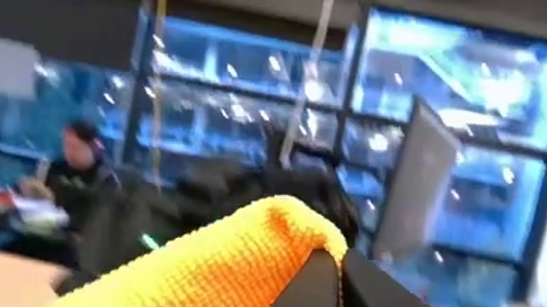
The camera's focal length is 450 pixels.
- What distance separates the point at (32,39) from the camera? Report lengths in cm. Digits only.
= 332.1
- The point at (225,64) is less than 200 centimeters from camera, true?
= nope
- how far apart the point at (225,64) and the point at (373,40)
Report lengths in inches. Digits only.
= 42.8
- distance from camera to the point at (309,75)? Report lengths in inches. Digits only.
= 129.9
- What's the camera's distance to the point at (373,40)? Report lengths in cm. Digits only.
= 330.5
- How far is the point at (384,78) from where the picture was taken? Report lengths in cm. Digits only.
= 332.1
